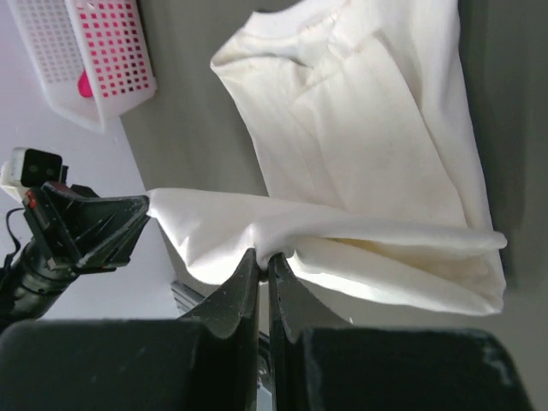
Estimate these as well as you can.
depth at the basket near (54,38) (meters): 0.643
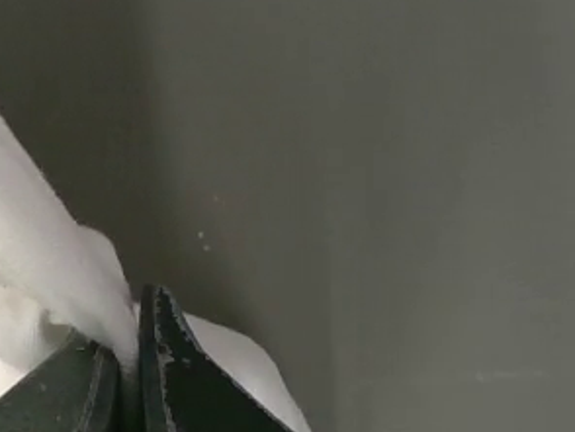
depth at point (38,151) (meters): 0.280
